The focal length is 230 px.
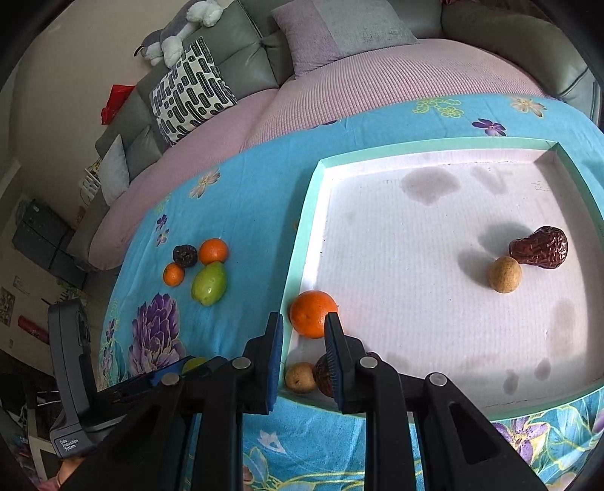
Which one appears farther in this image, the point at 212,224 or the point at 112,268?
the point at 112,268

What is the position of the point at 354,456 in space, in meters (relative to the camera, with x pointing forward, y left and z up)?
(0.118, -0.038, -0.140)

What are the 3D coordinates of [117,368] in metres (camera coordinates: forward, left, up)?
(0.292, 0.339, -0.201)

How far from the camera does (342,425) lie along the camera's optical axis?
0.135 m

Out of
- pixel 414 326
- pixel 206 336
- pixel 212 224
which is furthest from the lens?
pixel 212 224

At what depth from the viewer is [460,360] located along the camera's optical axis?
0.391 feet

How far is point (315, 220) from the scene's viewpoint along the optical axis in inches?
8.86

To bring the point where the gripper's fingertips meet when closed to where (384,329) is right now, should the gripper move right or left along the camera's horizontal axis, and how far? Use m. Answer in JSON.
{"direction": "right", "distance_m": 0.060}

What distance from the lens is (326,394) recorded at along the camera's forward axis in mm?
133

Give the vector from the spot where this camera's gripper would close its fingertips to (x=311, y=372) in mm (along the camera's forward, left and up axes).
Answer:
(22, -6, -44)

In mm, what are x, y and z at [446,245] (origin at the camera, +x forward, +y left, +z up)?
(161, -118, 12)

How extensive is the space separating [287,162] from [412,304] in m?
0.264

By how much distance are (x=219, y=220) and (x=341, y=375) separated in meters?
0.311

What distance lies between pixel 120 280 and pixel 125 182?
43.67 inches

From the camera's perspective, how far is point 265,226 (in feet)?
0.906

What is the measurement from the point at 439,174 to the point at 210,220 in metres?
0.326

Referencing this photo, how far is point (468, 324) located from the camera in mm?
127

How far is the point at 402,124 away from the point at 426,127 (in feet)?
0.114

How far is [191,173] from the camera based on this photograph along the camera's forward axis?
550mm

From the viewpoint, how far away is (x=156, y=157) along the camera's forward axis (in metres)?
1.088

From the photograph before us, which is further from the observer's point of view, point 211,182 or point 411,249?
point 211,182

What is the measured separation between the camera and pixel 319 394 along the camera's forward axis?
0.154 m

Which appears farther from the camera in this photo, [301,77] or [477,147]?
[301,77]

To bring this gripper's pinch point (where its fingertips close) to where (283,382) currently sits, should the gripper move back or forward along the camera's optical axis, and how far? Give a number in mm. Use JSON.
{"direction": "forward", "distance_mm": 32}

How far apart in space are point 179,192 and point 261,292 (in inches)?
15.55

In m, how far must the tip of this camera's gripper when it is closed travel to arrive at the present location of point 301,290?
0.065

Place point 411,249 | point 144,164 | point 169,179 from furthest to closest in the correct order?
1. point 144,164
2. point 169,179
3. point 411,249
